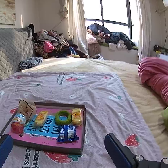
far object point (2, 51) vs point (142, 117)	Point (2, 51).
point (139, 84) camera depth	85.1cm.
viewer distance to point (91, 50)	263.4cm.
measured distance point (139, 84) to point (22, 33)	163.7cm.
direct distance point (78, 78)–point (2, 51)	85.1cm.
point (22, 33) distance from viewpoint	138.2cm.
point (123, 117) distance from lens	45.8cm.
